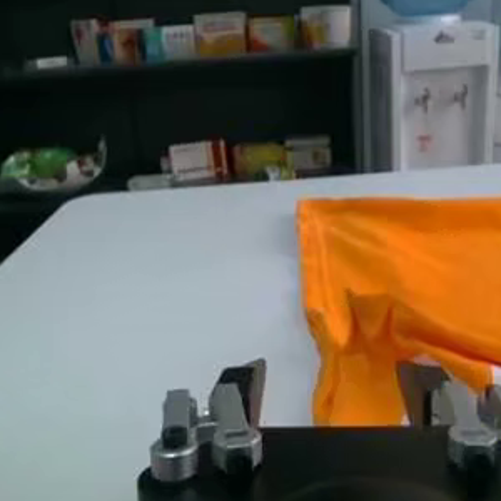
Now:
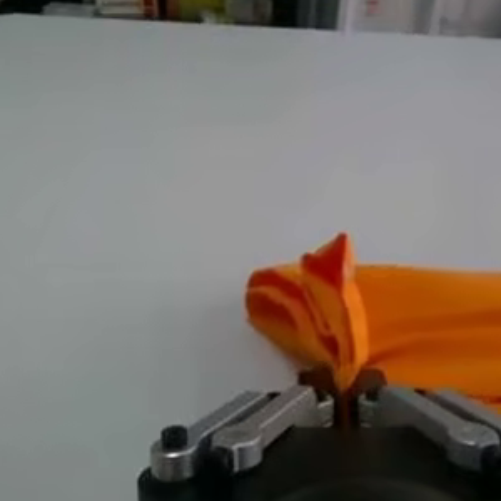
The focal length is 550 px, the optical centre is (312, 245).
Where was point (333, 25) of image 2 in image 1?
[389, 164]
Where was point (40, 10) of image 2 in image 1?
[125, 184]
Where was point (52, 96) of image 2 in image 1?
[117, 265]
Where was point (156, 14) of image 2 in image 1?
[226, 173]
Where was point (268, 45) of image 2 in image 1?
[316, 196]
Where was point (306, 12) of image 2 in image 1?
[362, 155]
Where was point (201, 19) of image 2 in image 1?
[266, 174]
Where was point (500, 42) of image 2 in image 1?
out of view
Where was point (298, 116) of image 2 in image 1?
hidden
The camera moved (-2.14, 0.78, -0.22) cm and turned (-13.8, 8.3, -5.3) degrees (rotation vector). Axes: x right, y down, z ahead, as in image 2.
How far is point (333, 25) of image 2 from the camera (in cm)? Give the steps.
Same point in image 1: (389, 164)
Lens distortion: small
With the camera's turn undone = (389, 164) rotated by (13.8, -8.3, 5.3) degrees = (325, 27)
Parallax in x = 325 − 333 = -8 px, too small to triangulate
Depth by eye ≈ 152.1 cm
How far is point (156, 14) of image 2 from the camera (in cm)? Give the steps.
Same point in image 1: (226, 173)
Lens distortion: small
With the camera's turn undone = (226, 173) rotated by (13.8, -8.3, 5.3) degrees = (147, 13)
Parallax in x = 147 − 156 = -9 px, too small to triangulate
Depth by eye ≈ 165.1 cm
